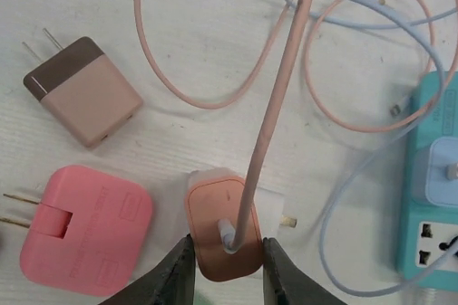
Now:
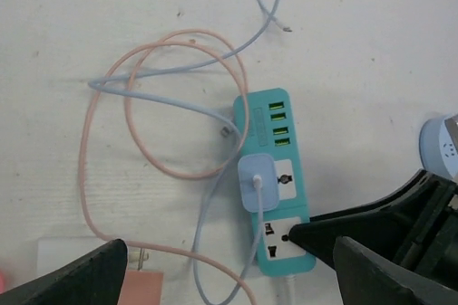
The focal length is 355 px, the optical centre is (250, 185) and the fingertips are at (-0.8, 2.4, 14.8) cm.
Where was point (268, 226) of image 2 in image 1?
[427, 228]
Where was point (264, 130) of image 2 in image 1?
[452, 117]
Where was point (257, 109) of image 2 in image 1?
[449, 90]
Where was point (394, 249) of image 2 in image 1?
out of view
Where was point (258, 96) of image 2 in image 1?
[455, 76]
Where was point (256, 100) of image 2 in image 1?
[451, 81]
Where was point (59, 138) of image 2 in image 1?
[231, 71]
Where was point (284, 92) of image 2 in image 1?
out of view
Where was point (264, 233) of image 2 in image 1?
[419, 235]
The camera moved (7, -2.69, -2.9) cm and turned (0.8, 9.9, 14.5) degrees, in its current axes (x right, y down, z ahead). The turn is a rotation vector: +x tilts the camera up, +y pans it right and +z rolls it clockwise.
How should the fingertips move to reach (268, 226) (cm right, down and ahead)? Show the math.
In image 1: (427, 228)
Lens distortion: small
With the camera's turn undone = (427, 228) rotated by (-0.8, -9.9, -14.5) degrees = (362, 195)
Parallax in x = 362 - 268 = 94 px
Pixels from centre = 362 - 250 = 112 px
Depth = (focal length * move right - pixels from centre * move ahead) / parallax = (355 * 7 - 112 * (-2.9)) / 94 = (2485 - (-324.8)) / 94 = 2809.8 / 94 = 29.9 cm
Right of the camera = (x - centre x) * depth / focal length = (268 - 250) * 29.9 / 355 = 1.5 cm
Down from the camera = (y - centre y) * depth / focal length = (226 - 185) * 29.9 / 355 = 3.5 cm
Offset = (right, down, depth) - fingertips = (1.5, 3.5, 29.9) - (-0.8, 2.4, 14.8) = (2.3, 1.1, 15.1) cm
Would closing now pinch that exact spot? no
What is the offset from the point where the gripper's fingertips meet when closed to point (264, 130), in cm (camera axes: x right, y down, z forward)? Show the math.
In image 1: (452, 117)
Lens distortion: small
With the camera's turn undone = (452, 117) rotated by (-0.8, -9.9, -14.5) degrees = (357, 89)
Parallax in x = 357 - 264 = 93 px
Pixels from centre = 357 - 250 = 107 px
Depth = (focal length * move right - pixels from centre * move ahead) / parallax = (355 * 7 - 107 * (-2.9)) / 93 = (2485 - (-310.3)) / 93 = 2795.3 / 93 = 30.1 cm
Right of the camera = (x - centre x) * depth / focal length = (264 - 250) * 30.1 / 355 = 1.2 cm
Down from the camera = (y - centre y) * depth / focal length = (130 - 185) * 30.1 / 355 = -4.7 cm
Offset = (right, down, depth) - fingertips = (1.2, -4.7, 30.1) - (-0.8, 2.4, 14.8) = (2.0, -7.1, 15.3) cm
Would closing now pinch that exact spot? no
